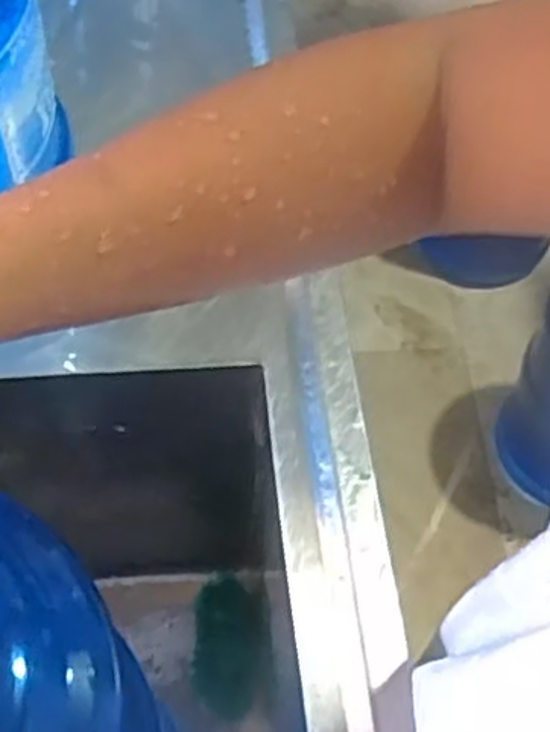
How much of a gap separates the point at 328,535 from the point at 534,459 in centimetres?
102.6

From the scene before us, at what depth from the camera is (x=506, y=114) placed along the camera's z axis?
0.319 m

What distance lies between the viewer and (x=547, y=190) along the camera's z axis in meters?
0.332

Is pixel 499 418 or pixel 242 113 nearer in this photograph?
pixel 242 113

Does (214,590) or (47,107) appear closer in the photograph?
(47,107)

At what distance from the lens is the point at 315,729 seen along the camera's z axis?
490 mm

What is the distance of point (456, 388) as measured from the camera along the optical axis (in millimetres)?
1693

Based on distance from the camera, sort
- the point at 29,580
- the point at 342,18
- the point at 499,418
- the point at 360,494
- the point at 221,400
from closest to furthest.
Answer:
the point at 29,580
the point at 360,494
the point at 221,400
the point at 499,418
the point at 342,18

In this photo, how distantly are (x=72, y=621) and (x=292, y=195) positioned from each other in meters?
0.260

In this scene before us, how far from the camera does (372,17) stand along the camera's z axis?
2.270 metres

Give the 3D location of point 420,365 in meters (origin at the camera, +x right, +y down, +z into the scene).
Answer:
(0.263, 0.000, 1.707)

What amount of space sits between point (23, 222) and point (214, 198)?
65mm

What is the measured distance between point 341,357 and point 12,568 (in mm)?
259

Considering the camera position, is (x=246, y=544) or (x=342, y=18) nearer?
(x=246, y=544)

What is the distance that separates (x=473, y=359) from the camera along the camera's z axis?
170.1 cm

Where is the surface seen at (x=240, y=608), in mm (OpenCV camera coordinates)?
(-32, 230, 865)

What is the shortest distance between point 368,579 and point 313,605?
1.38 inches

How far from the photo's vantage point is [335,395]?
0.596 meters

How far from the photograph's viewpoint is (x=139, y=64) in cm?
119.0

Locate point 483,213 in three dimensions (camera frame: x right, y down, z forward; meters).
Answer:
(0.077, -0.056, 0.354)

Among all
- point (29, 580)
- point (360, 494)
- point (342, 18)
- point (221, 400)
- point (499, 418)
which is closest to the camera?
point (29, 580)

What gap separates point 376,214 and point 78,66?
990mm

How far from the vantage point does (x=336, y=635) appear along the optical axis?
1.694ft
